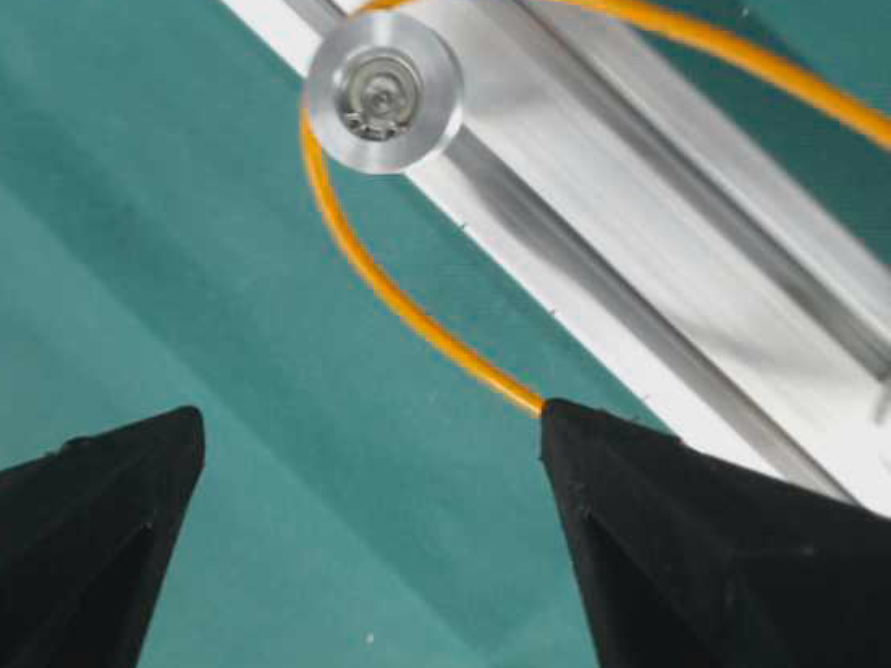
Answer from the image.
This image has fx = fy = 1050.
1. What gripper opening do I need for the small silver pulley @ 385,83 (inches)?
That'd be about 1.3 inches.
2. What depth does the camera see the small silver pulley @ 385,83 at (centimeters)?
Roughly 21.7 centimeters from the viewpoint.
